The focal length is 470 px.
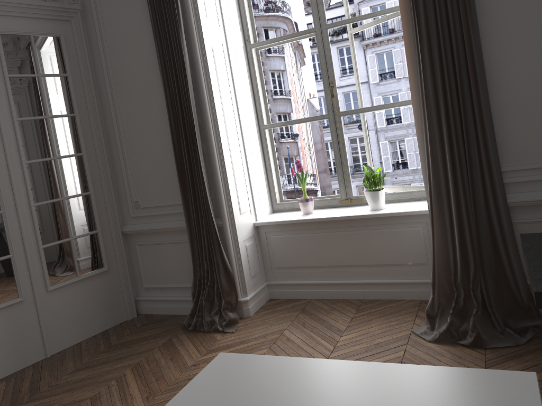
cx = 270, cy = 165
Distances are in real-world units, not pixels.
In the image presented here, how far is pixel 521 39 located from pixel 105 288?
3617mm

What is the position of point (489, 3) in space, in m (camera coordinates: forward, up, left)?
(2.79, 0.97, -1.31)

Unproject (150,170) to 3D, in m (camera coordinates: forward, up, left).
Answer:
(4.02, -0.05, 1.03)

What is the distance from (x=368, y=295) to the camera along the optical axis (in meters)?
3.70

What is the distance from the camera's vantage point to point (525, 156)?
2.82 meters

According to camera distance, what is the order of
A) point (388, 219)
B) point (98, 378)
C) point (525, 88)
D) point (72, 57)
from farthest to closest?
point (72, 57) → point (388, 219) → point (98, 378) → point (525, 88)

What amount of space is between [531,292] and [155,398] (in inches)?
91.3

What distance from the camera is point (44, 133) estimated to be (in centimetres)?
371

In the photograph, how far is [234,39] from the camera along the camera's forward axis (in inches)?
160

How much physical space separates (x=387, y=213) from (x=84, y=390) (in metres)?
2.39

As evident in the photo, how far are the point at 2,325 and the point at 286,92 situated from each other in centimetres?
478

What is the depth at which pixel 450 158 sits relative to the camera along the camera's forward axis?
290 cm

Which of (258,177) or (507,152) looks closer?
(507,152)

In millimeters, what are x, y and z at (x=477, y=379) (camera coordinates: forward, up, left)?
(1140, -523, -504)

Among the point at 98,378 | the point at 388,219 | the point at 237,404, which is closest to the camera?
the point at 237,404

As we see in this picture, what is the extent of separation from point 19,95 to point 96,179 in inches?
35.2

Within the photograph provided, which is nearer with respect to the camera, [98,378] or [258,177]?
[98,378]

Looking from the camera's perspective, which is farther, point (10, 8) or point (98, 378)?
point (10, 8)

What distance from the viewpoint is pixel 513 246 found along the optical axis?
112 inches

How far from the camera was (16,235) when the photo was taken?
11.5 feet

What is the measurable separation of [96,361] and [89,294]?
0.65 metres

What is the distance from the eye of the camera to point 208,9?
374cm

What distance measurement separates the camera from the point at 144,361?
325 centimetres
